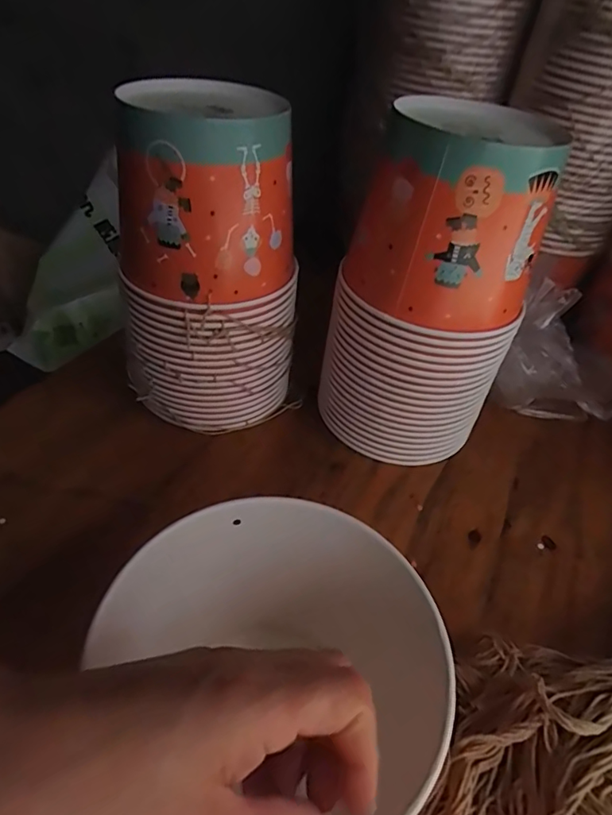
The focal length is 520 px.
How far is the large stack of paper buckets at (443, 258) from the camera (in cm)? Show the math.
Opposite edges: (485, 103), (384, 461)
Real size ≈ 32.7 cm
Apparent size = √((485 - 384)² + (461 - 103)²) = 372 px
Depth = focal length × real size / apparent size = 520 × 32.7 / 372 = 45.7 cm
